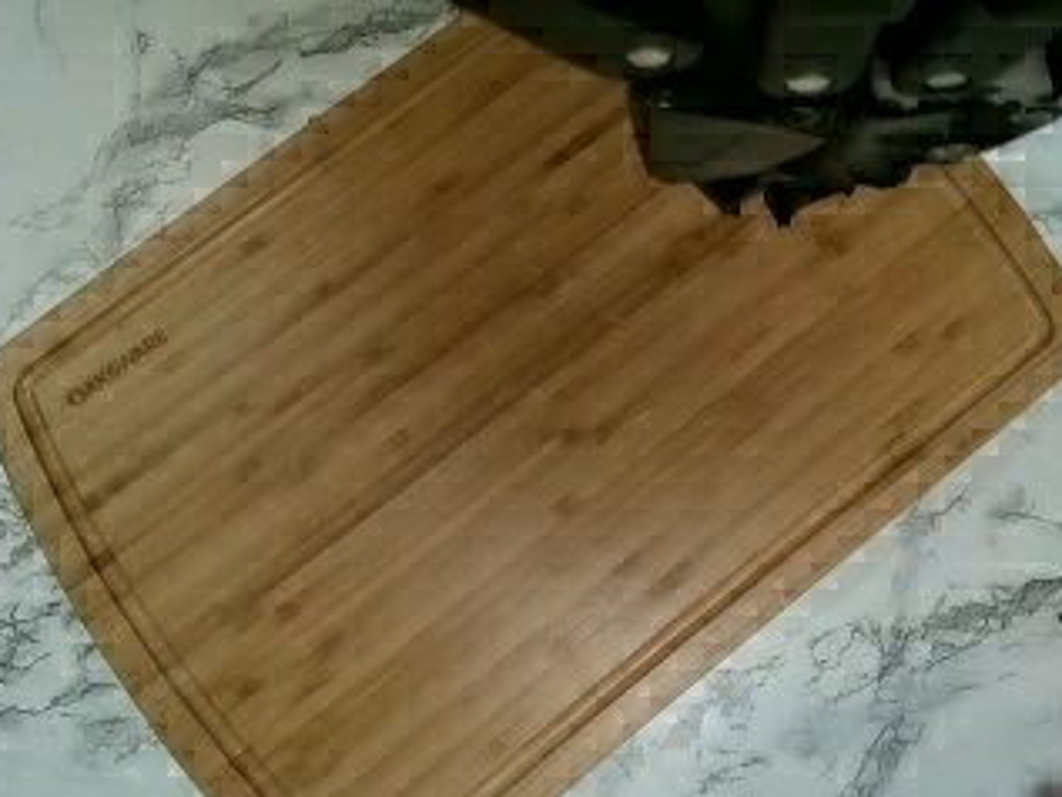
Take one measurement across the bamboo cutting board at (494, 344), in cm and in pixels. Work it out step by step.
True size ≈ 29.5 cm
Edges: (326, 114), (722, 654)
Size in the image = √((722 - 326)² + (654 - 114)²) = 670 px
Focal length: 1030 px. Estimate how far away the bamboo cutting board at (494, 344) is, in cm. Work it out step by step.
Depth = focal length × true size / size in the image = 1030 × 29.5 / 670 = 45.4 cm
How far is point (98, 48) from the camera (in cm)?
49.7
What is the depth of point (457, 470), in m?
0.436
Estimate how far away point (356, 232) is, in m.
0.458
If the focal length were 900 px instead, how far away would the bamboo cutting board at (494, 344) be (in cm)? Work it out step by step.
Depth = focal length × true size / size in the image = 900 × 29.5 / 670 = 39.6 cm
